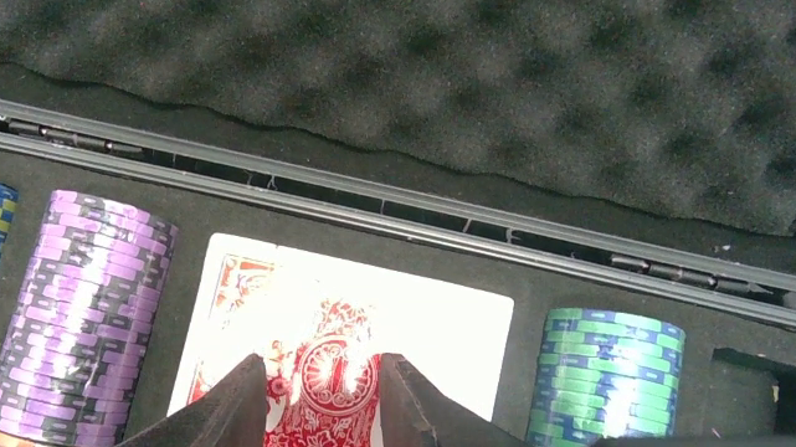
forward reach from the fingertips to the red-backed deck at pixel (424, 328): 0.9 cm
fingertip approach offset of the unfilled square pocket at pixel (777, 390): 0.7 cm
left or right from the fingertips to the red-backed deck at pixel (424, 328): right
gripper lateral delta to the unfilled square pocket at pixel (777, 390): 16.0 cm to the right
